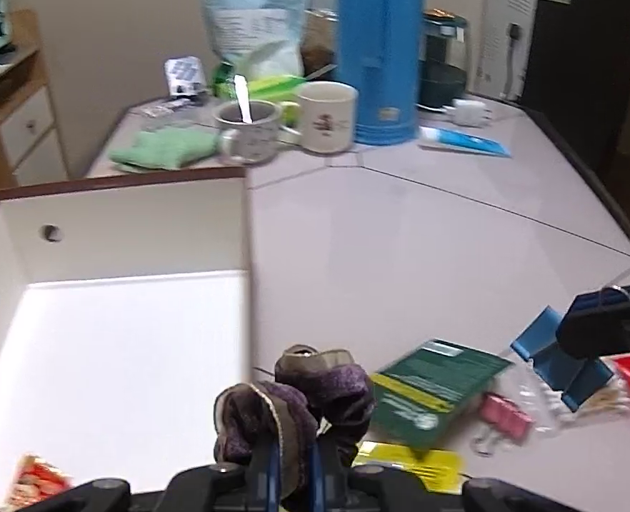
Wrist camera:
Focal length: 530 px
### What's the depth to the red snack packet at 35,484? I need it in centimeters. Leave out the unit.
30.9

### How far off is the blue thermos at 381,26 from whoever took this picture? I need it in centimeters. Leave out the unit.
65.2

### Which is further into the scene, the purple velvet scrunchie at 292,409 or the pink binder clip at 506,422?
pink binder clip

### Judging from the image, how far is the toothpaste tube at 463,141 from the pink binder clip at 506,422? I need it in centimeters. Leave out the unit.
48.1

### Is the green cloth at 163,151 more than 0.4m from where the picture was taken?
yes

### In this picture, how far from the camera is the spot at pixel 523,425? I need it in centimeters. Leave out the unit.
36.5

